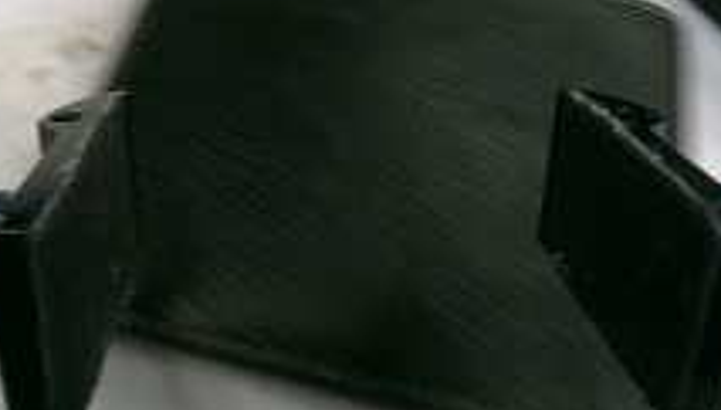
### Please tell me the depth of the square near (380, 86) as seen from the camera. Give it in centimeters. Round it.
16cm

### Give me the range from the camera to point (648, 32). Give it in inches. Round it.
7in

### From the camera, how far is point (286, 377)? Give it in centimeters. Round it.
12cm

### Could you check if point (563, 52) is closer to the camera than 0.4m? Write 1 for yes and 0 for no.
1

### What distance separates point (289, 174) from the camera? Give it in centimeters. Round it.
14cm

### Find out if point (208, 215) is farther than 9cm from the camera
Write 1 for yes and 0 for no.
1

